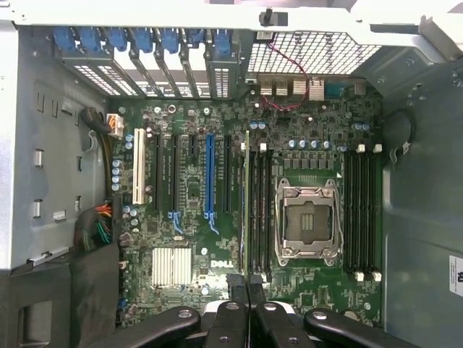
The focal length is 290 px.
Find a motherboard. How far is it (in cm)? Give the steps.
Position in the image: (224, 163)
Edges: (122, 209), (380, 207)
Size in the image = √((380 - 122)² + (209 - 207)²) = 258 px
Real size ≈ 30.5 cm
Distance from the camera = focal length × real size / size in the image = 290 × 30.5 / 258 = 34.3 cm
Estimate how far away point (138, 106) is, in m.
0.339
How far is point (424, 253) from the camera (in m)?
0.270
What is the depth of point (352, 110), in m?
0.345
